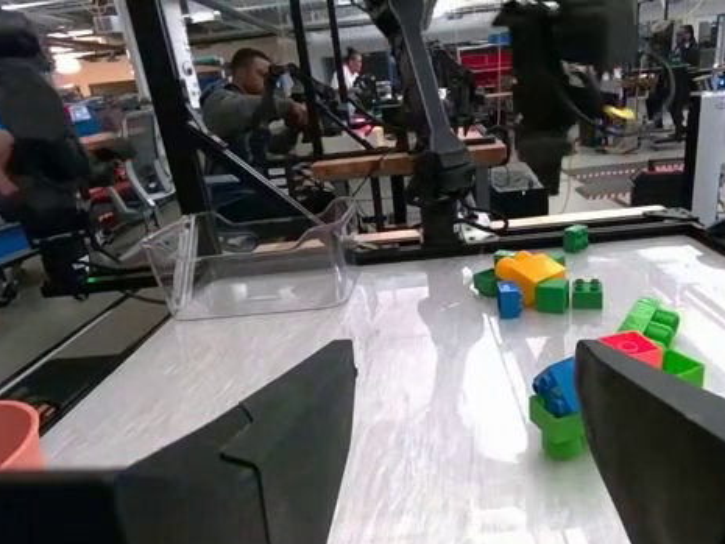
- If the arm is centered on the small blue block at (509, 290) and needs to be centered on the red block at (640, 342), does it move left or right in the camera view?
A) right
B) left
- A)
- A vertical line sweeps across the photo from left to right. Which does it reach last, the red block at (640, 342) or the small blue block at (509, 290)?
A) the small blue block
B) the red block
- B)
